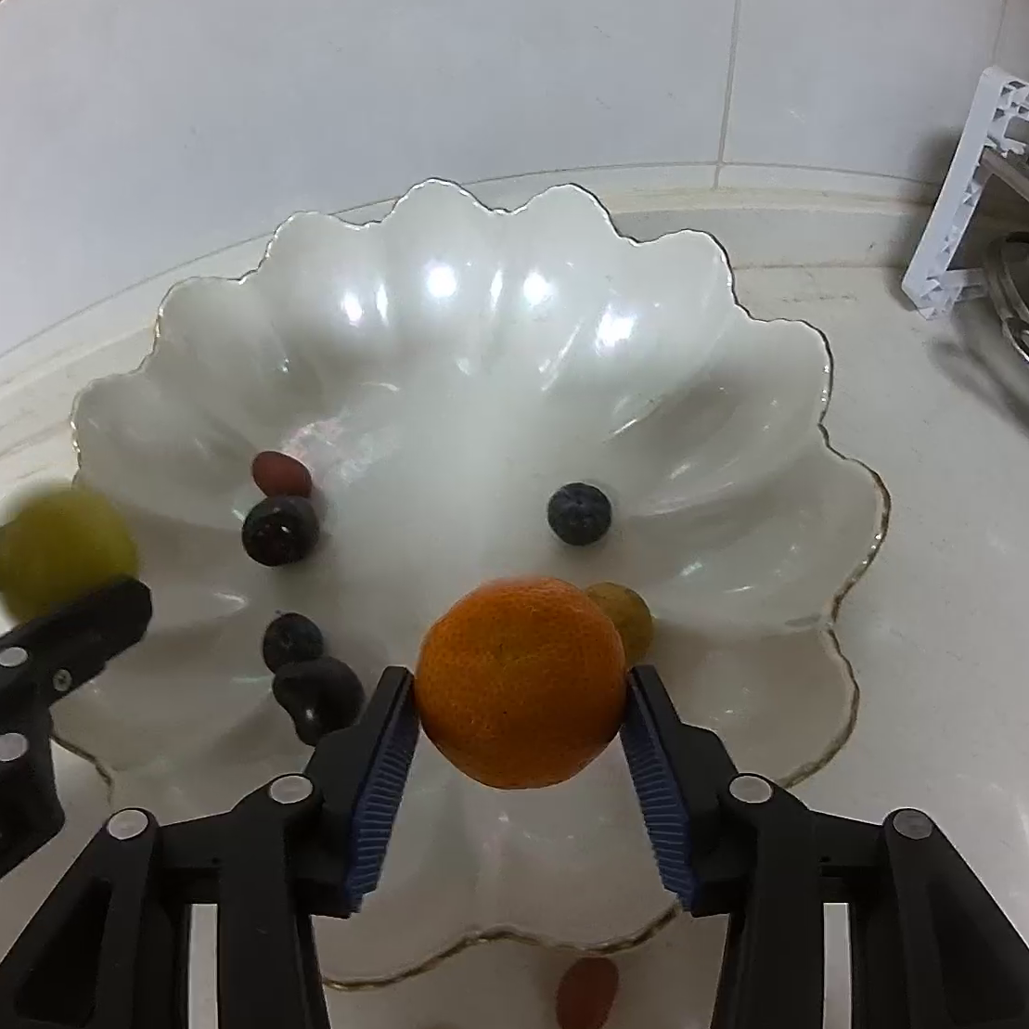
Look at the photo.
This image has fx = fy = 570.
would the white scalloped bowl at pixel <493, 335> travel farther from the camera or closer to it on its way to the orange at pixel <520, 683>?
closer
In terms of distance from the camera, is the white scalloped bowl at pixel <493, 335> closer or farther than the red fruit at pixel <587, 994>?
farther
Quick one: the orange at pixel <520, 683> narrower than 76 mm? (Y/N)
Y
